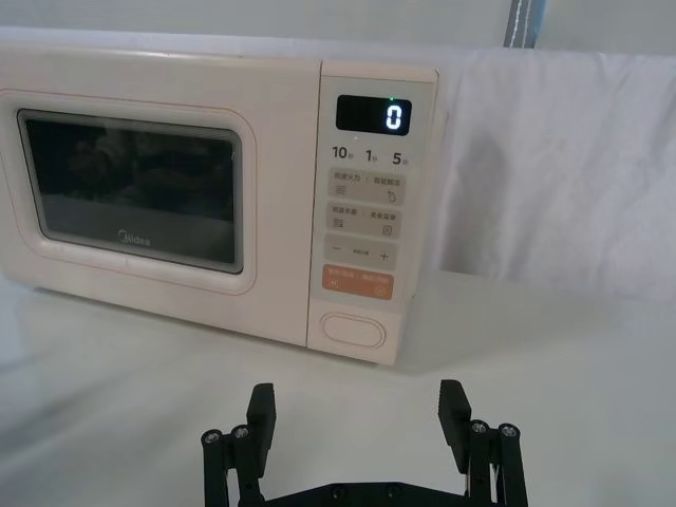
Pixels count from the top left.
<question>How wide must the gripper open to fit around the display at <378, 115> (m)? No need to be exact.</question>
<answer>The display at <378, 115>: about 0.02 metres.</answer>
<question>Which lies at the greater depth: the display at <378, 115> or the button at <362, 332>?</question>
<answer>The button, by depth.</answer>
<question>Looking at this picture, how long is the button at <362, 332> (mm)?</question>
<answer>Roughly 57 millimetres.</answer>
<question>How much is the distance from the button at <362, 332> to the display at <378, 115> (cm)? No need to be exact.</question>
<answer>Around 18 centimetres, point to point.</answer>
